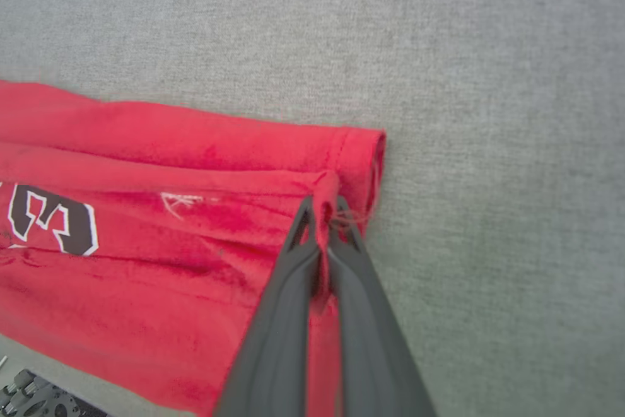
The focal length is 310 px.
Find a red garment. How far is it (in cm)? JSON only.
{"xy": [160, 190], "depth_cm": 14.7}
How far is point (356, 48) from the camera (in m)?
0.14
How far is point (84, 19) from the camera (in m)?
0.19
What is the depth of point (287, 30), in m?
0.15
